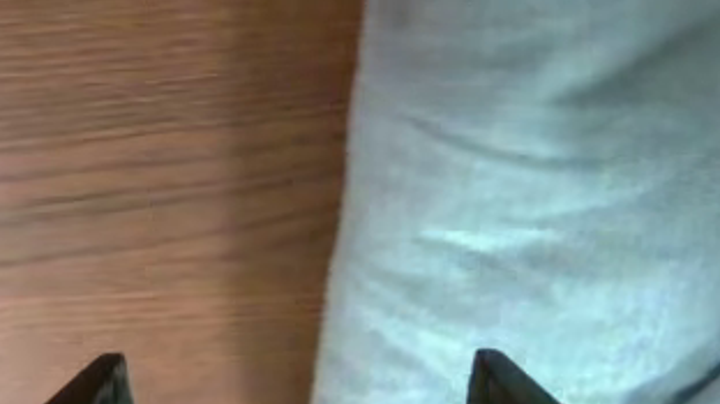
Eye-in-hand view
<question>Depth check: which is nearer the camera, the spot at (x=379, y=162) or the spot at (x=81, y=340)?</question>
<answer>The spot at (x=379, y=162).</answer>
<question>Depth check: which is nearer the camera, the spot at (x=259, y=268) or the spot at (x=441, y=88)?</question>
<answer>The spot at (x=441, y=88).</answer>
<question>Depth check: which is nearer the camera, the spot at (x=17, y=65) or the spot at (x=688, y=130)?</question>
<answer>The spot at (x=688, y=130).</answer>
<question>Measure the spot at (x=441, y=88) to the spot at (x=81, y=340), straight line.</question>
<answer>112 millimetres.</answer>
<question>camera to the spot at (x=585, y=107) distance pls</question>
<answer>125 millimetres.</answer>
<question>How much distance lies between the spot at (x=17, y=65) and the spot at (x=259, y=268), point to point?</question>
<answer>73 millimetres.</answer>
